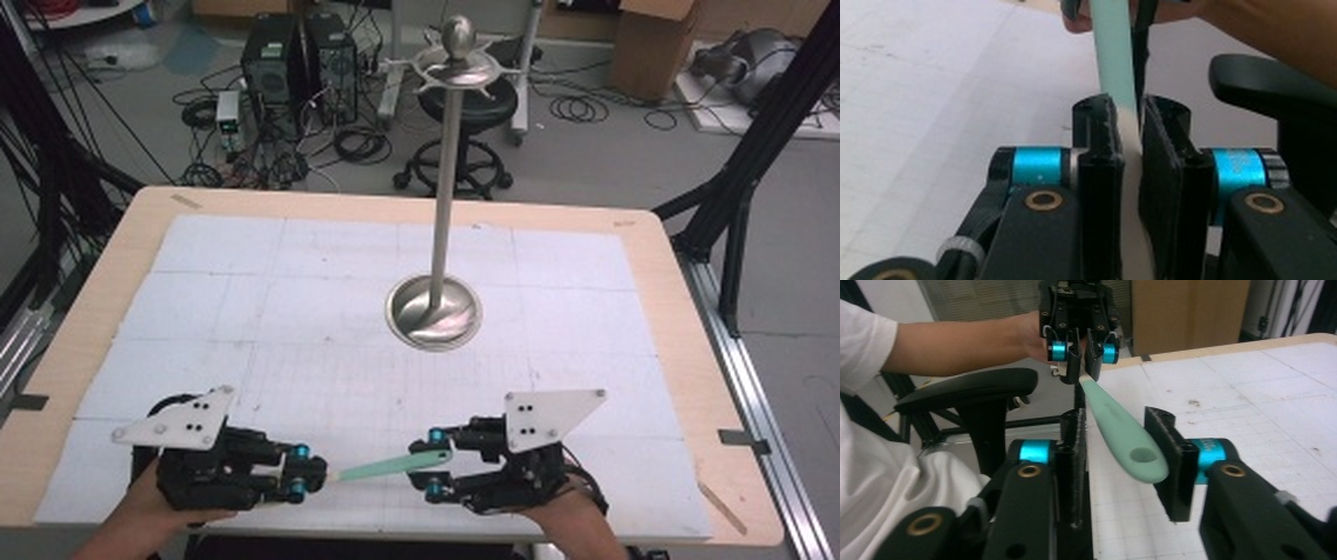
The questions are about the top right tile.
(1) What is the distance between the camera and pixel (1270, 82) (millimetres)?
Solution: 404 millimetres
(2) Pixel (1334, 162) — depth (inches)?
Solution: 16.7 inches
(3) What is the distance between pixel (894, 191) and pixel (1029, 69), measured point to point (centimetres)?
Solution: 19.5 centimetres
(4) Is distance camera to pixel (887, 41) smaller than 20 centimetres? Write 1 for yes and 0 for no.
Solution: 0
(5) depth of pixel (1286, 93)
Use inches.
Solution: 15.5 inches
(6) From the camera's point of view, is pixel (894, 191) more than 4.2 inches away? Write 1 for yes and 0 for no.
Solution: 1
